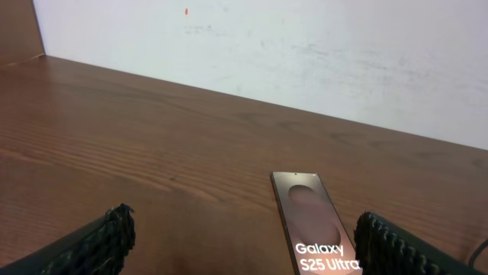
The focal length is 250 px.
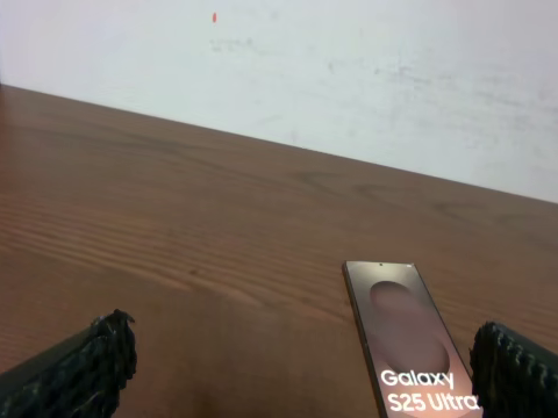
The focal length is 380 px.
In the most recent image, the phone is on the right.
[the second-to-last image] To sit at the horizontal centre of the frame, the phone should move left.
